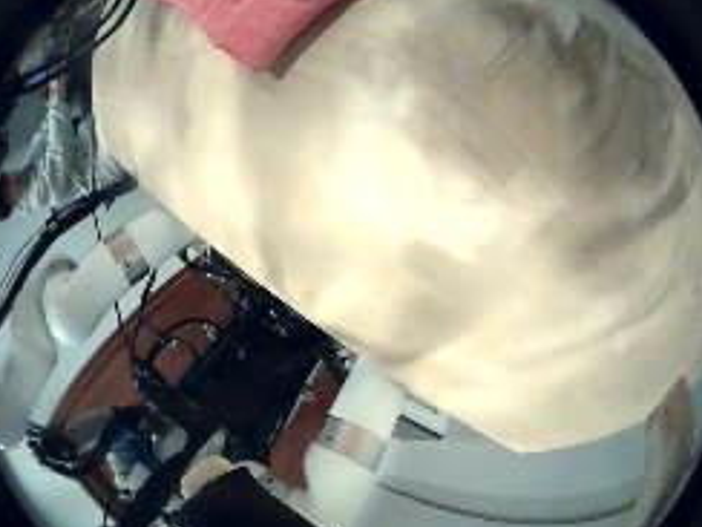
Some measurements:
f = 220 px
Give me the depth of point (493, 139). (Unit: cm) Round it. Answer in JSON. Answer: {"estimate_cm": 9}
Which is farther from the spot the photo was taken from, point (188, 303) or point (386, 444)? Answer in JSON. Answer: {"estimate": "point (188, 303)"}
How far back from the lens is point (464, 401) (cm)? Round it. Answer in JSON. Answer: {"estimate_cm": 23}
What's the camera's distance to point (470, 419) (cm)? Round it. Answer in JSON. Answer: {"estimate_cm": 25}
Point (199, 214) — depth (cm)? Round it. Answer in JSON. Answer: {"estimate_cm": 24}
distance from camera to point (447, 113) (cm)? Round it. Answer in JSON. Answer: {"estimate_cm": 9}
